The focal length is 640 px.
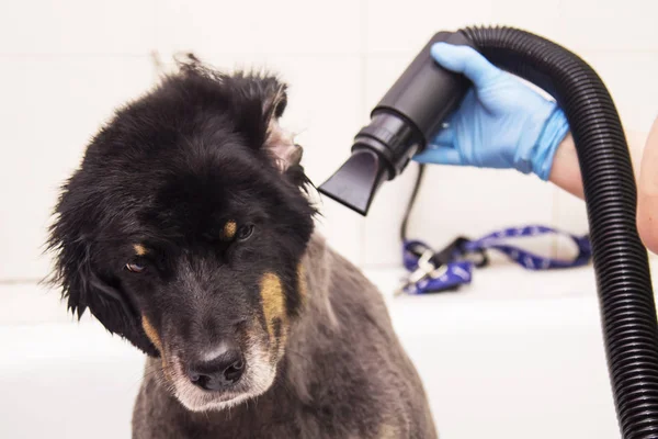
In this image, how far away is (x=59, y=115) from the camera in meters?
1.67

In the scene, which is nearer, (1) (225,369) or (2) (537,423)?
(1) (225,369)

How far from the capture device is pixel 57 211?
2.47ft

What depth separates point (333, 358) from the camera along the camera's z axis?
845 mm

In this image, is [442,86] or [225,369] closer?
[225,369]

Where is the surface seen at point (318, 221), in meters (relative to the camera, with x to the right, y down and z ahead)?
(-0.01, 0.00, 0.83)

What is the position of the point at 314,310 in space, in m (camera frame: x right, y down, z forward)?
(-0.02, 0.12, 0.84)

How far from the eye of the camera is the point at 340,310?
0.90m

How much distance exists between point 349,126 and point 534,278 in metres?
0.64

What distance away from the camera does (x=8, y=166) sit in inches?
66.4

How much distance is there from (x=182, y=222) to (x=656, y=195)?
1.50 feet

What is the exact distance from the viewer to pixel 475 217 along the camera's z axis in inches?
70.7

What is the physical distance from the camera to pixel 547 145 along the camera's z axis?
107cm

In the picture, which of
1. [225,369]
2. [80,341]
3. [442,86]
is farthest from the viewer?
[80,341]

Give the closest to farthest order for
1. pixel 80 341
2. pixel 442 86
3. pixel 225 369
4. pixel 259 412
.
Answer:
pixel 225 369
pixel 259 412
pixel 442 86
pixel 80 341

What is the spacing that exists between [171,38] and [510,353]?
1151mm

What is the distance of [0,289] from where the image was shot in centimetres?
172

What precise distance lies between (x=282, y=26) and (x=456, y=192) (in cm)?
65

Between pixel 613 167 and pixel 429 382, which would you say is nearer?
pixel 613 167

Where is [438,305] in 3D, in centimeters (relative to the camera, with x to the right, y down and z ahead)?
(26, 21, 154)

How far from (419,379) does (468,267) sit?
0.68 meters

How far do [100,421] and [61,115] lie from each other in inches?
31.0

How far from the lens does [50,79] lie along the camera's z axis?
164 cm
